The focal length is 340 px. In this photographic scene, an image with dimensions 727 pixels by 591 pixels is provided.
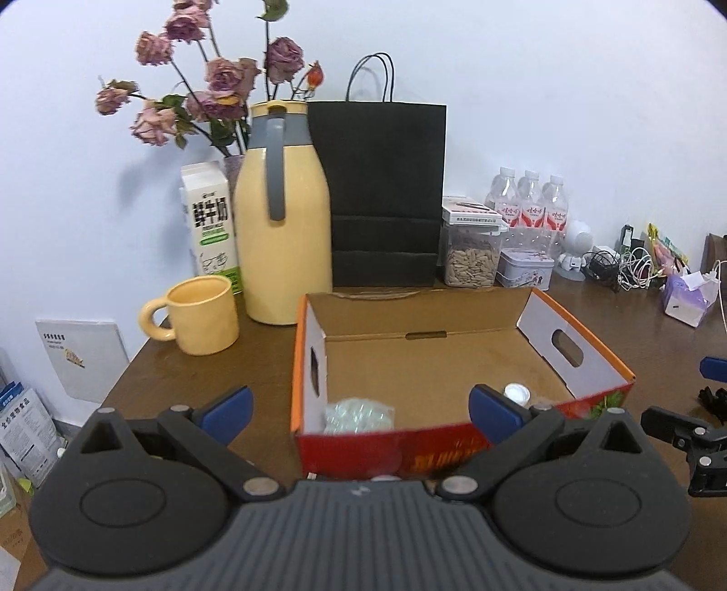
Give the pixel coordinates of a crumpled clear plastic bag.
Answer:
(359, 414)

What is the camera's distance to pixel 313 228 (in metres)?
0.444

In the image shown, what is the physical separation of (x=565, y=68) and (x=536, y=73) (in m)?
0.087

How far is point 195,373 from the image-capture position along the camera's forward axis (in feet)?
1.244

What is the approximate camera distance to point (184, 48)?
18.98 inches

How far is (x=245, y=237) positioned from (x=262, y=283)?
0.224 feet

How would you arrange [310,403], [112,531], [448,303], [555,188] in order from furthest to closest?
[555,188]
[448,303]
[310,403]
[112,531]

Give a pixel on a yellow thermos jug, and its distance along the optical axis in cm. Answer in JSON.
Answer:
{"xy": [284, 227], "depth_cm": 41.9}

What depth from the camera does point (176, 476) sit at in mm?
56

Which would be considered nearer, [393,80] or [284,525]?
[284,525]

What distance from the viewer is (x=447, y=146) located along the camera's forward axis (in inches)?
24.16

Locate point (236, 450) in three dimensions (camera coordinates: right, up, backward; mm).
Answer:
(-116, -136, -280)

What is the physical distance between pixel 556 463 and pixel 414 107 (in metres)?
0.550

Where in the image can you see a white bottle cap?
(516, 391)

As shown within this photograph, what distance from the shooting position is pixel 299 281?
1.504 ft

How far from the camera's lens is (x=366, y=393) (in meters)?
0.358

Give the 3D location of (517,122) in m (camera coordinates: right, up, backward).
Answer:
(0.329, 0.383, -0.586)

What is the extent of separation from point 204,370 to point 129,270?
0.523 m

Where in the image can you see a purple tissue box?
(689,303)

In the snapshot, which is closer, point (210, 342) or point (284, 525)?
point (284, 525)

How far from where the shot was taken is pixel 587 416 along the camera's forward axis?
0.837 feet
